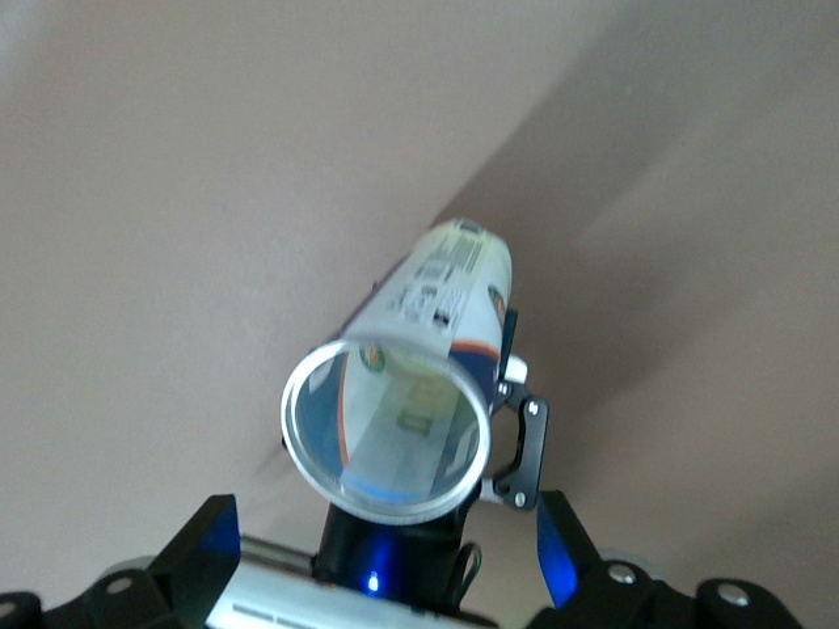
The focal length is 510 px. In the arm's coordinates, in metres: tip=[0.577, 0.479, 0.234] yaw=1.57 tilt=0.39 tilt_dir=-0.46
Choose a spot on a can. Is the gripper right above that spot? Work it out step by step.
Can: at (376, 446)
Going straight down, the gripper lands at: (461, 260)
Offset right in the picture ≈ -0.016 m
Offset up in the picture ≈ -0.017 m
Picture right, in the arm's axes = (cos(yaw), sin(yaw)) = (cos(1.57), sin(1.57)) = (0.001, 1.000)
Picture up, in the arm's axes = (-sin(yaw), cos(yaw)) = (-1.000, 0.001)
Move = offset right × picture right + offset up × picture up = -0.016 × (0.001, 1.000) + (-0.017) × (-1.000, 0.001) = (0.017, -0.016) m
New position = tip + move = (0.577, 0.479) + (0.017, -0.016) = (0.594, 0.463) m
Distance to move = √(0.017² + (-0.016)²) = 0.023 m
Lined up (within 0.02 m)? 0.023 ≥ 0.02, so no
